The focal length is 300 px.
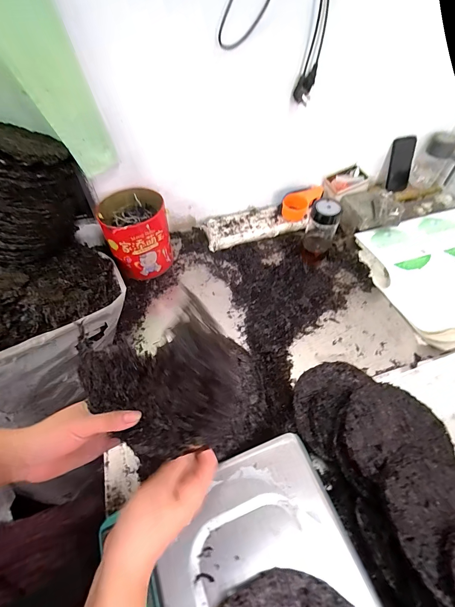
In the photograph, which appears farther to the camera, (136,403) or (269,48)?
(269,48)

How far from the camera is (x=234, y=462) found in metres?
0.42

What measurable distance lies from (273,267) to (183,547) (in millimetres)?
666

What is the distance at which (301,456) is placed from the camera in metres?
0.43

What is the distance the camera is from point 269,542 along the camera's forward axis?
366 millimetres

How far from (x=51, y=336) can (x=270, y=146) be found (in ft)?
2.45

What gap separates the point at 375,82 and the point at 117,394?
102.0cm

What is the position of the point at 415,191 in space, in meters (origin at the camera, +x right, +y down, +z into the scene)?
(0.662, -0.396, 1.040)

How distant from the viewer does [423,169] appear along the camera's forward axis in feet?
3.34

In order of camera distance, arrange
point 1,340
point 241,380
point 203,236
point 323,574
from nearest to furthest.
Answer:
point 323,574 → point 241,380 → point 1,340 → point 203,236

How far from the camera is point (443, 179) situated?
100.9 centimetres

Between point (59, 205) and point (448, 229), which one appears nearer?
point (59, 205)

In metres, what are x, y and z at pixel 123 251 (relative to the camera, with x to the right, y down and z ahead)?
(-0.268, -0.133, 0.758)

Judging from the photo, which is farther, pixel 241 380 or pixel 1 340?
pixel 1 340

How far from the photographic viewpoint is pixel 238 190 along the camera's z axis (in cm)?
94.6

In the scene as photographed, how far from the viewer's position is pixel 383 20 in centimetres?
71.1

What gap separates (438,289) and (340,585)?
0.69 metres

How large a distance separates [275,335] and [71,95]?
0.72m

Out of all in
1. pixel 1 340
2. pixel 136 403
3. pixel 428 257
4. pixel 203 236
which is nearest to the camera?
pixel 136 403

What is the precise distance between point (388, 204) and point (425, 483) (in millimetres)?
732

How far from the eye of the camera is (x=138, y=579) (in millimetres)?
234

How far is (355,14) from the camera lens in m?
0.68

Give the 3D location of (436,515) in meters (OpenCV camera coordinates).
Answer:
(0.304, 0.309, 0.430)
